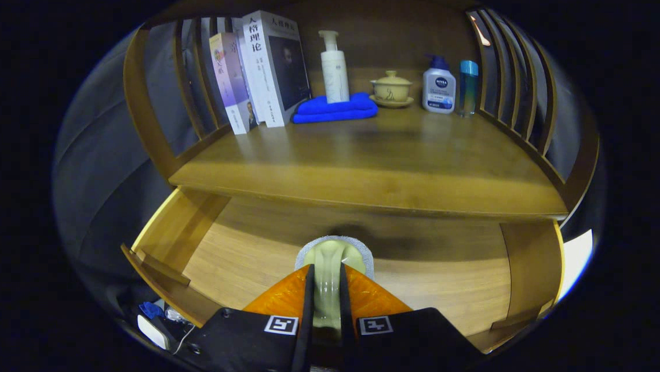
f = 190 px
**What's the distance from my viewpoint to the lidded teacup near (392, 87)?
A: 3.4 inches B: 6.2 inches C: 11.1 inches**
C

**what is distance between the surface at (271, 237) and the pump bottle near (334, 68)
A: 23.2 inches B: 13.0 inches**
B

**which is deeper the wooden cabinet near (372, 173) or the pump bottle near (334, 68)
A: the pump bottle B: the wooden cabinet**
A

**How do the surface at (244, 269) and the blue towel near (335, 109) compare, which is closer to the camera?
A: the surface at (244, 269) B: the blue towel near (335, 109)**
A

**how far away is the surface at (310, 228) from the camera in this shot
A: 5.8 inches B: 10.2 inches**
B

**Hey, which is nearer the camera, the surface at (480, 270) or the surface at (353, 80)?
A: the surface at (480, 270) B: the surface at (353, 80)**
A

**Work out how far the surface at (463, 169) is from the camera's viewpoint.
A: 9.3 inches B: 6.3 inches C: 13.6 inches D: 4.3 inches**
B

